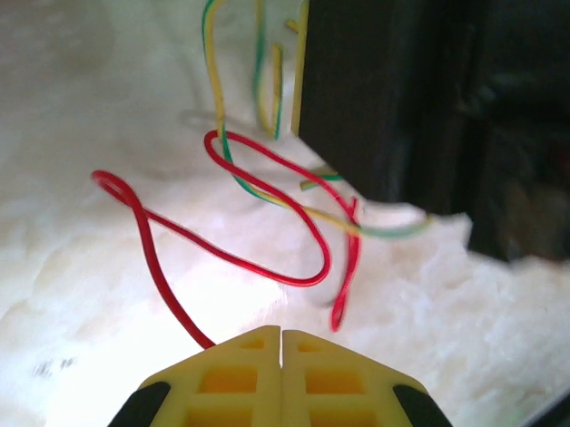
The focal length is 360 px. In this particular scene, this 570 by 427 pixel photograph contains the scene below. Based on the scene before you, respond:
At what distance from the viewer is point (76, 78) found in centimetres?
12.6

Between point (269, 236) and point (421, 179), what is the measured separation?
0.333 feet

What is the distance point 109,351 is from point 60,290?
0.033 metres

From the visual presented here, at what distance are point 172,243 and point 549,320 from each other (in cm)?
26.0

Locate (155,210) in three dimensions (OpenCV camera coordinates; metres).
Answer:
(-0.052, -0.001, 0.144)

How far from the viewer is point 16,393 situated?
0.451ft

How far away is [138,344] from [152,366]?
0.013 meters

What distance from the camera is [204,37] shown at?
139mm

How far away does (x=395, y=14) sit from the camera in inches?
2.49

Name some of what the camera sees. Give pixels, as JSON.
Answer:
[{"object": "green-yellow cable", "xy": [214, 77]}, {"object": "red cable", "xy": [214, 251]}]

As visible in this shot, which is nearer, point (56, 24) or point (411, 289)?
point (56, 24)

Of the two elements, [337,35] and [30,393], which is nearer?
[337,35]

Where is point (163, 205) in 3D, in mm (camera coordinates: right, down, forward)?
(-49, -3, 145)

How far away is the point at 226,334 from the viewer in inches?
6.49

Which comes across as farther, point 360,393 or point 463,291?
point 463,291

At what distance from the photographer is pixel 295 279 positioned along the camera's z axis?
0.563ft

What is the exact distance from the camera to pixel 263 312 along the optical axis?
0.169 metres

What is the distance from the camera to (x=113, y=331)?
146mm
